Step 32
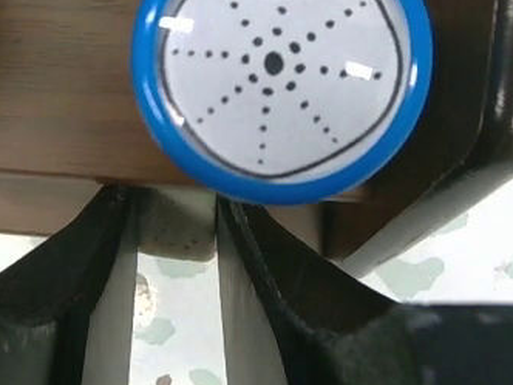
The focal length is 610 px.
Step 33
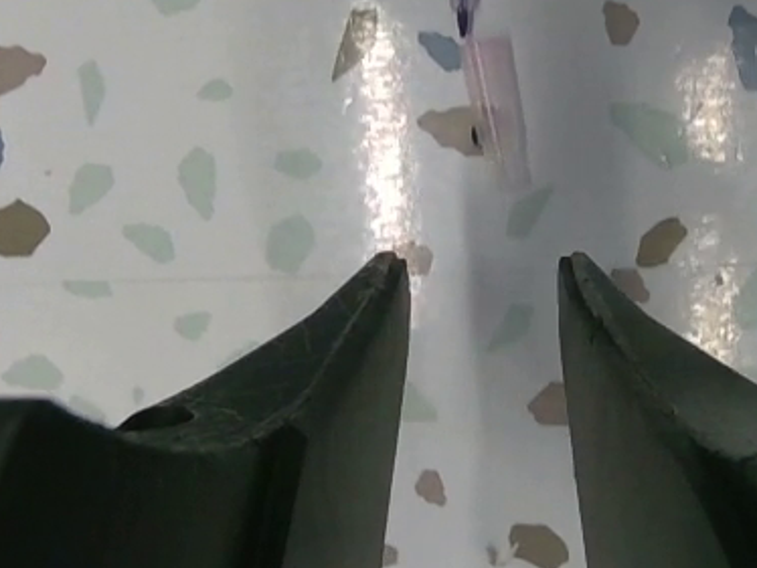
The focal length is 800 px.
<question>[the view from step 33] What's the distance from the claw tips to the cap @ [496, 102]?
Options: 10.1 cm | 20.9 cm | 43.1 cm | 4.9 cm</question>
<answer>4.9 cm</answer>
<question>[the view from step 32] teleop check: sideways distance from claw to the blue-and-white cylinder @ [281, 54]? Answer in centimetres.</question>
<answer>1.3 cm to the right</answer>
